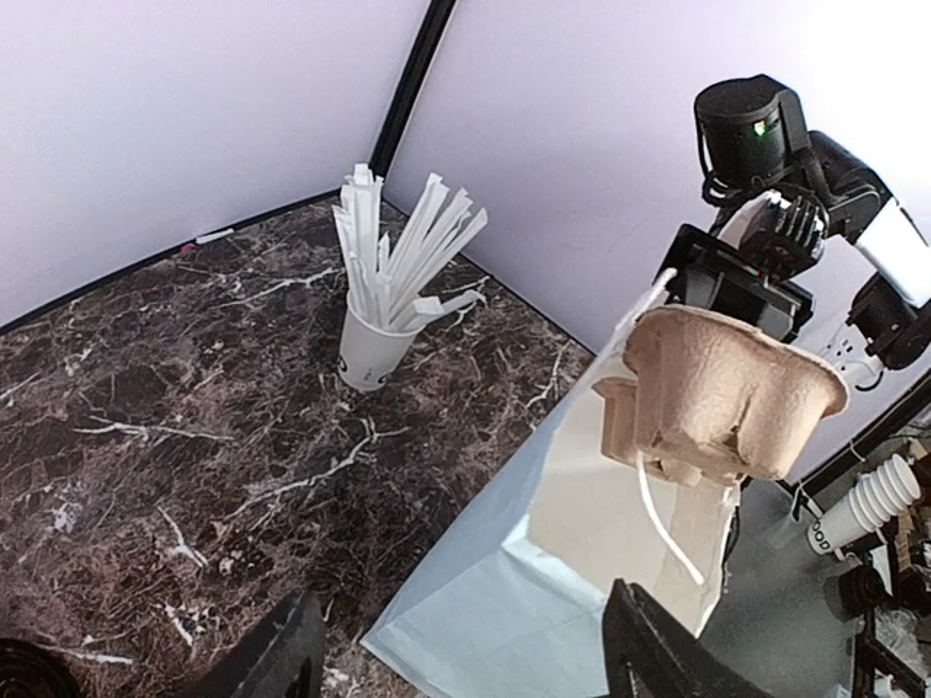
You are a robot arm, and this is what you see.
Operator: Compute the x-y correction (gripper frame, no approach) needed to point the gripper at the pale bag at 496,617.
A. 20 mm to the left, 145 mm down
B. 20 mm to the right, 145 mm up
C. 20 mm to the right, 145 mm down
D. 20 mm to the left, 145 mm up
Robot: C
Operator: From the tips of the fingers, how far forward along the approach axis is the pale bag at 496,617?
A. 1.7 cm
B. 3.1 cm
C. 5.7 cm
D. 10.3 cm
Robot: D
